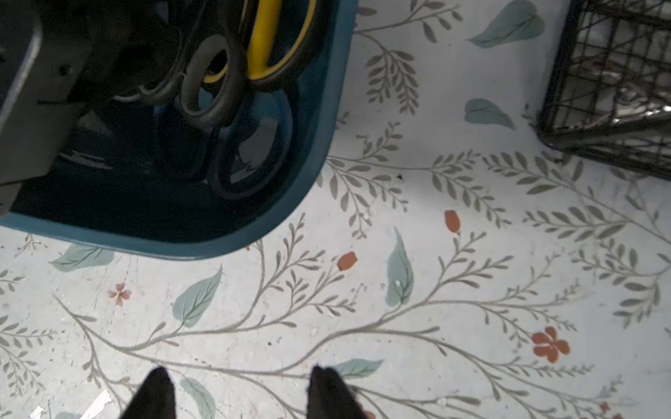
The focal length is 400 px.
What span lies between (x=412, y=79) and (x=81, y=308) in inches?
7.65

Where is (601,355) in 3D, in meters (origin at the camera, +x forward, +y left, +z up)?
(0.213, -0.112, -0.058)

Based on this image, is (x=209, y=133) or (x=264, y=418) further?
(x=264, y=418)

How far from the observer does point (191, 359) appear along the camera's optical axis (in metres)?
0.193

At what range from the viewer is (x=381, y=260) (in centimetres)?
20.0

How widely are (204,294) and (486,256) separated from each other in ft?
0.436

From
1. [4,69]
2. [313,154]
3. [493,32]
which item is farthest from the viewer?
[493,32]

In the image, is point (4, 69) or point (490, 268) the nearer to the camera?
point (4, 69)

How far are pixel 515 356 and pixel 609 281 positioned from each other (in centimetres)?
5.1

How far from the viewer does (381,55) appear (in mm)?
193

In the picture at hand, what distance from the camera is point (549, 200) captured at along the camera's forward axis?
0.676 feet

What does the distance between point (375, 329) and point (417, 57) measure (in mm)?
121

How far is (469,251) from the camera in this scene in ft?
0.669

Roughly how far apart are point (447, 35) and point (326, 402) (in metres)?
0.166

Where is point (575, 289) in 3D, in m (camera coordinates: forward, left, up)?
(0.210, -0.102, -0.031)

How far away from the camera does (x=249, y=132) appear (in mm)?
180

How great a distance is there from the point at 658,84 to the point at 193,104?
0.662 ft

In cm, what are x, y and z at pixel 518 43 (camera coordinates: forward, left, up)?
(20.0, -8.1, 7.2)

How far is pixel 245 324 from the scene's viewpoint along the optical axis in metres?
0.195

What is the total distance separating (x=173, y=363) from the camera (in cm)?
19.2

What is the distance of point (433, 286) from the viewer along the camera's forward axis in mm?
203

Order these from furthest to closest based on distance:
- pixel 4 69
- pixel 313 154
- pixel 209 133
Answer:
pixel 209 133 → pixel 313 154 → pixel 4 69
